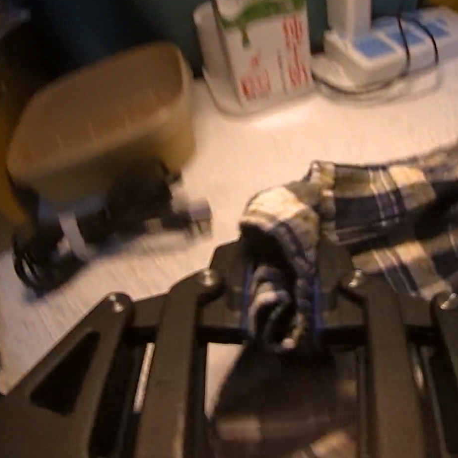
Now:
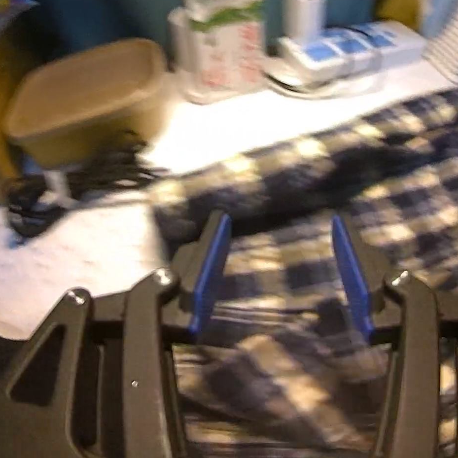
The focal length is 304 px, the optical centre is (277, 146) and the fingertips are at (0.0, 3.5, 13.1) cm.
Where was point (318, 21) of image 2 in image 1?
[368, 11]
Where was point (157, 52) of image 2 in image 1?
[182, 59]
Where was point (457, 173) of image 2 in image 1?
out of view
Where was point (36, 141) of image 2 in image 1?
[45, 178]
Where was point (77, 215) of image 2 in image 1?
[101, 266]
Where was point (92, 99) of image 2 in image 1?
[108, 122]
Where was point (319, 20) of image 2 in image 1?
[368, 10]
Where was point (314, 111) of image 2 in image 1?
[374, 118]
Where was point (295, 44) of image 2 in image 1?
[343, 39]
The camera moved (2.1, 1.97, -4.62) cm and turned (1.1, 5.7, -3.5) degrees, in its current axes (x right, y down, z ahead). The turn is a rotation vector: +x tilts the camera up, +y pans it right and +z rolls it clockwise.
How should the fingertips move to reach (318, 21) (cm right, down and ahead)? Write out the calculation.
Match in image 1: (368, 11)
Lens distortion: too large to triangulate
Depth by eye ≈ 31.5 cm
Right of the camera ≈ 4.5 cm
Down from the camera ≈ -13.8 cm
Offset = (right, down, depth) - fingertips = (4.5, -13.8, 31.5) - (0.0, 3.5, 13.1) = (4.5, -17.3, 18.4) cm
Would closing now pinch that exact spot? no
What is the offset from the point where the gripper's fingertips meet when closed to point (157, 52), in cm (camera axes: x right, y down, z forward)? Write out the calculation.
Match in image 1: (182, 59)
Lens distortion: too large to triangulate
Depth by eye ≈ 26.6 cm
Right of the camera ≈ -11.6 cm
Down from the camera ≈ -9.0 cm
Offset = (right, down, depth) - fingertips = (-11.6, -9.0, 26.6) - (0.0, 3.5, 13.1) = (-11.6, -12.5, 13.5) cm
Would closing now pinch that exact spot? no
